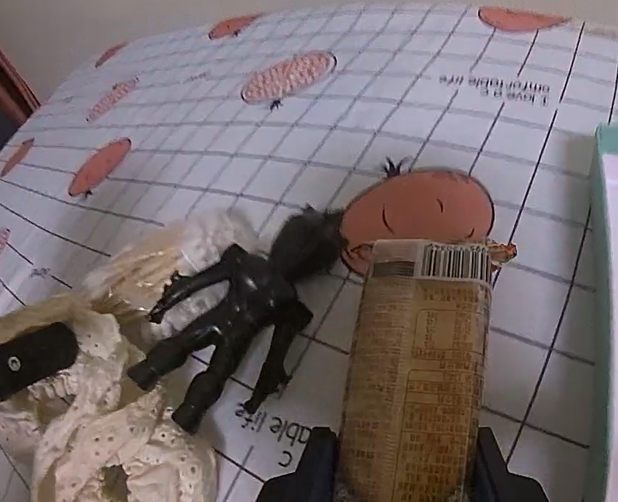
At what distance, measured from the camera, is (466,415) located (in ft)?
0.33

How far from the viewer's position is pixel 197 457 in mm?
145

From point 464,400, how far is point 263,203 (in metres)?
0.16

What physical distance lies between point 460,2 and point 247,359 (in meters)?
0.33

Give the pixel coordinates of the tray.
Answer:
(598, 277)

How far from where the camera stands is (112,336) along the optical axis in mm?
165

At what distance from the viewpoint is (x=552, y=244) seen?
162 mm

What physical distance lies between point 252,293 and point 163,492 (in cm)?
8.0

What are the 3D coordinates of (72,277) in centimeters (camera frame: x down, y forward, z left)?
(1.1, 27.9, 16.5)

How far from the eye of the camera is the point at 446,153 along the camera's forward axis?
0.696 ft

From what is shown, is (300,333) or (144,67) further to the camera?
(144,67)

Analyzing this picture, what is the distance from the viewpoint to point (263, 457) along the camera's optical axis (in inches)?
6.14

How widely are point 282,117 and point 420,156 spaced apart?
0.349 ft

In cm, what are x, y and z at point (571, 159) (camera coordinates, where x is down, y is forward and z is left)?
(-4.8, 18.3, -12.1)

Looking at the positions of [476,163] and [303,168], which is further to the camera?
[303,168]

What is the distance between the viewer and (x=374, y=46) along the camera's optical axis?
0.30 m

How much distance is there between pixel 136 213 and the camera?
0.940ft

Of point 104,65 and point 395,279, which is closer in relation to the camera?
point 395,279

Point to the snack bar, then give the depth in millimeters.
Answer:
(418, 363), 109 millimeters
